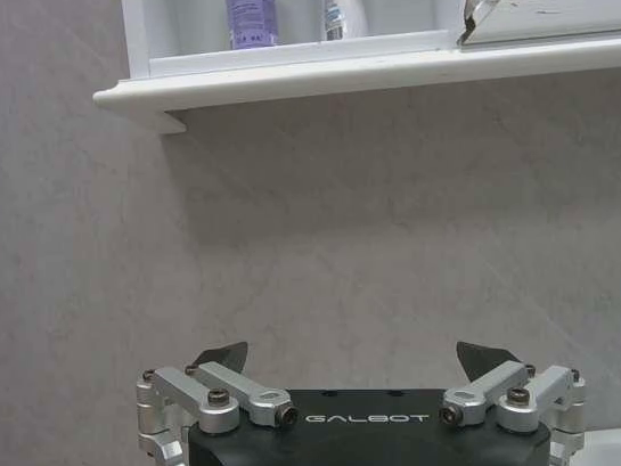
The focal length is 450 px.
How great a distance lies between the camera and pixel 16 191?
1.664 feet

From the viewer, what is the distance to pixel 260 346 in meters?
0.496

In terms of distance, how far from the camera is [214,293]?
0.497 meters

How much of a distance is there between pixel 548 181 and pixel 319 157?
247mm

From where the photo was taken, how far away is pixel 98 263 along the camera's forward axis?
0.504 metres

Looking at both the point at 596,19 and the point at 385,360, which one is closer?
the point at 596,19

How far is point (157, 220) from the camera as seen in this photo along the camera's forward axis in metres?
0.497

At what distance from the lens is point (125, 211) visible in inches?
19.66

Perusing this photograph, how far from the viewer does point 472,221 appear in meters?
0.477

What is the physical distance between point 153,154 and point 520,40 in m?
0.373

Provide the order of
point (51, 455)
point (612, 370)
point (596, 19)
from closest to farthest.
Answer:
point (596, 19) → point (612, 370) → point (51, 455)

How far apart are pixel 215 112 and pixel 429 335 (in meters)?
0.335

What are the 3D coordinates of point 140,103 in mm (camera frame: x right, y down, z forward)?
(-138, -106, 372)

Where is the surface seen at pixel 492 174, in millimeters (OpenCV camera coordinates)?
(196, -62, 473)

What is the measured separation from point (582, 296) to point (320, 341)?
291 mm

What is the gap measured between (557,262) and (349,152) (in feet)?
0.841

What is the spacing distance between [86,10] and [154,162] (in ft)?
0.580

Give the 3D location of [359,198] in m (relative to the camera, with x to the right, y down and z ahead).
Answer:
(0.053, -0.037, 0.483)

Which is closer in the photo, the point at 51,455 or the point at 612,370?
the point at 612,370

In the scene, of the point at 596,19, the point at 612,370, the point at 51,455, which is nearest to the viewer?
the point at 596,19

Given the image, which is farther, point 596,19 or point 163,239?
point 163,239

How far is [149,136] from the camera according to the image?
1.622 feet

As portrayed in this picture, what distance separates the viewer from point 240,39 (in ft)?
1.320
